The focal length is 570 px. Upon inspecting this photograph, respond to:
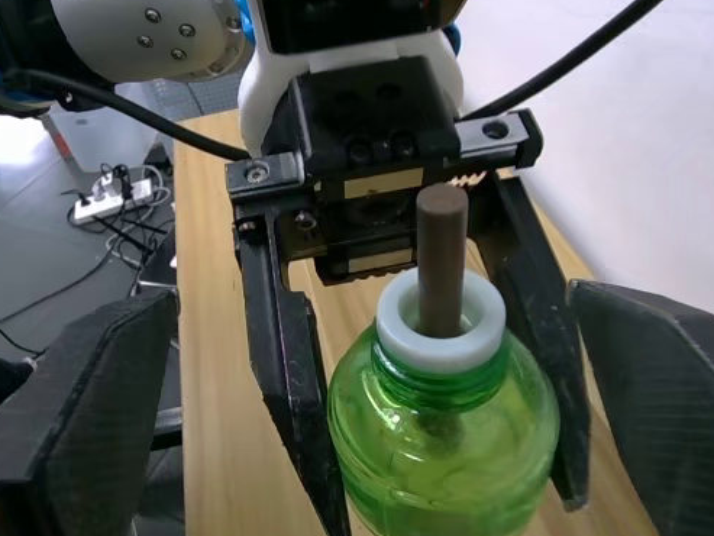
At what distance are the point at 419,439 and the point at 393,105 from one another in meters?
0.078

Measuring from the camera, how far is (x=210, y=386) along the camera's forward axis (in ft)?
1.238

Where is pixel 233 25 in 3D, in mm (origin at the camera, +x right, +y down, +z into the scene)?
(-45, -88, 200)

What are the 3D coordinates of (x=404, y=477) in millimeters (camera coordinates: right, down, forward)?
(8, 36, 101)

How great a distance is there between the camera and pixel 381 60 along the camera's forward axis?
5.54 inches

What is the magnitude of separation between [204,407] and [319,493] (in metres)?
0.276

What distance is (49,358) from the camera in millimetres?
74

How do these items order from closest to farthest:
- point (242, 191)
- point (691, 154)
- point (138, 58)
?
point (242, 191) < point (138, 58) < point (691, 154)

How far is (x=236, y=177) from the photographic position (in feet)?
0.441

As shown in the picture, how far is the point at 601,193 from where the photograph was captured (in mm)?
421

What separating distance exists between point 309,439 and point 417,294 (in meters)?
0.040

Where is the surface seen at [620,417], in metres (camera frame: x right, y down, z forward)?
(0.041, 0.023, 0.092)

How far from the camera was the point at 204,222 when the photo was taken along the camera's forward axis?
502mm

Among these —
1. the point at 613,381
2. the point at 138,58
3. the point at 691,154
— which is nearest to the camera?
the point at 613,381

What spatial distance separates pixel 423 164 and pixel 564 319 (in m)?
0.046

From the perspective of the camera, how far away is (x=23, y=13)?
0.661ft

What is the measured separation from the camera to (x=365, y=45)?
0.138 metres

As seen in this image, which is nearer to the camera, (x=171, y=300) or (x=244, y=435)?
(x=171, y=300)

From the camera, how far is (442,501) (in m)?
0.100

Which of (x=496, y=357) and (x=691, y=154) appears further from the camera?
(x=691, y=154)

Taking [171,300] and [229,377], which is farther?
[229,377]

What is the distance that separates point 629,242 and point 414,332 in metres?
0.358
